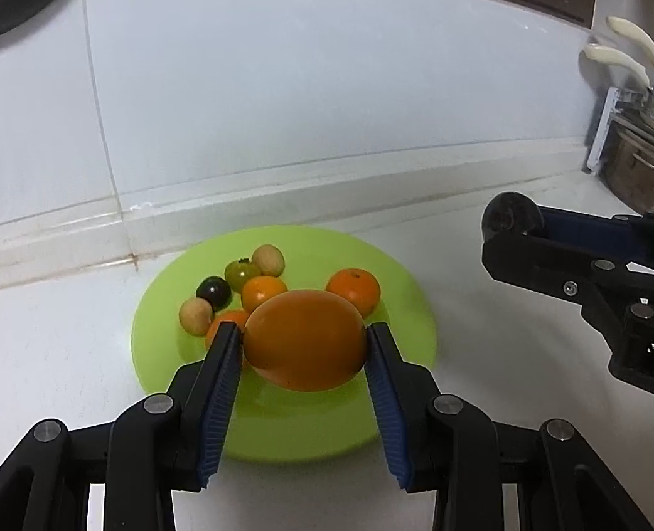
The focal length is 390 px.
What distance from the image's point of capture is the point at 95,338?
25.7cm

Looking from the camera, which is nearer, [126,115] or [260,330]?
[260,330]

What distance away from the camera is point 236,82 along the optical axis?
0.286 m

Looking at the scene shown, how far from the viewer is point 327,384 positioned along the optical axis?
11.1cm

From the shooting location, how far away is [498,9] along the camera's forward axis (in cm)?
33.0

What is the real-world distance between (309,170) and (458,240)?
169mm

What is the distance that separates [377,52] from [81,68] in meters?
0.260

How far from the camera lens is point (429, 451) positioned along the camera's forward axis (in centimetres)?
7.4

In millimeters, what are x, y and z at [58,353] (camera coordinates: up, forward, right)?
(-73, 241, -205)

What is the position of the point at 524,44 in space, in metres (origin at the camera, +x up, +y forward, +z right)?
(0.266, 0.373, 0.251)

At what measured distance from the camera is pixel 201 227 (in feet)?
1.129

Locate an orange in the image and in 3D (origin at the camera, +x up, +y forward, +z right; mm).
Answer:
(304, 340), at (-21, 107, -6)

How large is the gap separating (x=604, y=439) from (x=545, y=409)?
0.059m

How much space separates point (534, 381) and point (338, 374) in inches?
8.58

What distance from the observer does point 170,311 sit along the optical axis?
0.879 ft

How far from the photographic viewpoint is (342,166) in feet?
1.249

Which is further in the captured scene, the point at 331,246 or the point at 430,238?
the point at 430,238

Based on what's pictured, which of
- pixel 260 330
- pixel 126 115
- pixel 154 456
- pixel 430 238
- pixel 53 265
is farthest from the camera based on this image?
pixel 430 238
